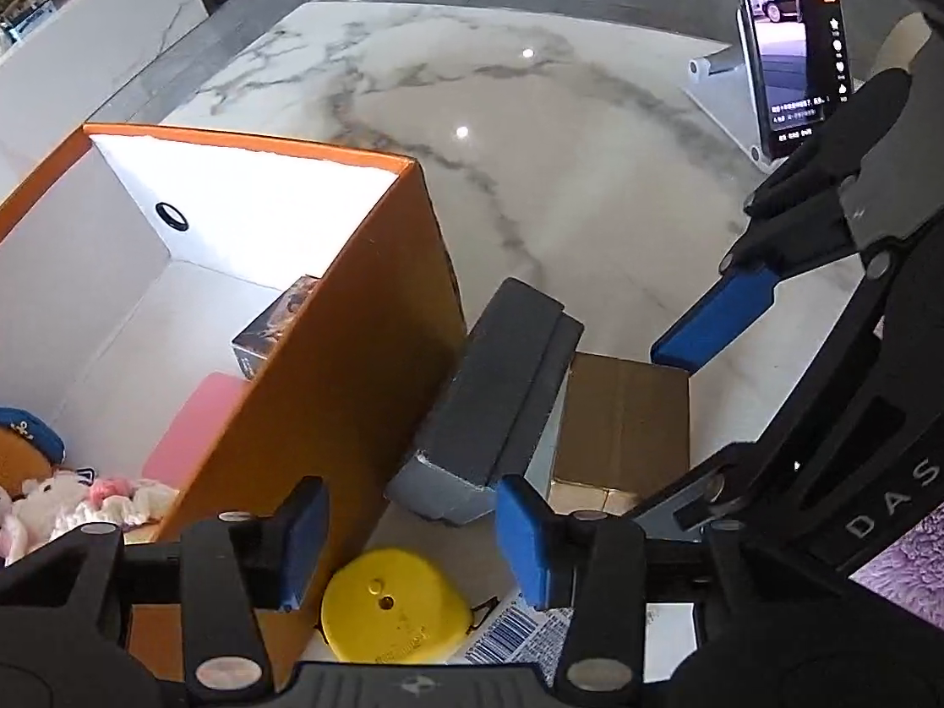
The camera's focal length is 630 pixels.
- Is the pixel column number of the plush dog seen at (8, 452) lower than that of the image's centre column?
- Yes.
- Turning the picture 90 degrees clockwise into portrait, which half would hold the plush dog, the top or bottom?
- Top.
